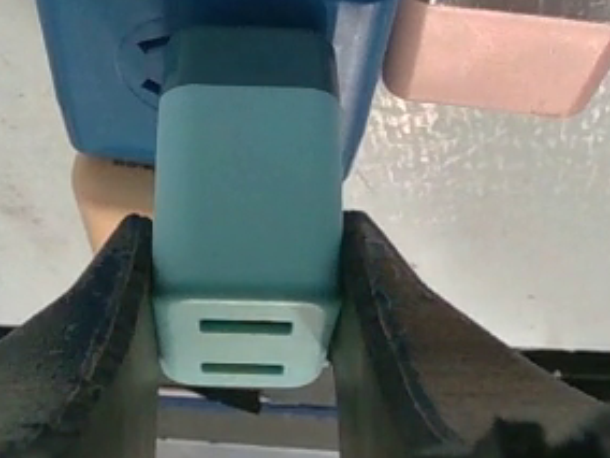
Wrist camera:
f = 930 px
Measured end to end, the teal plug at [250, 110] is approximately 5 centimeters.
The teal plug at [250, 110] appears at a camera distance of 13 centimeters.
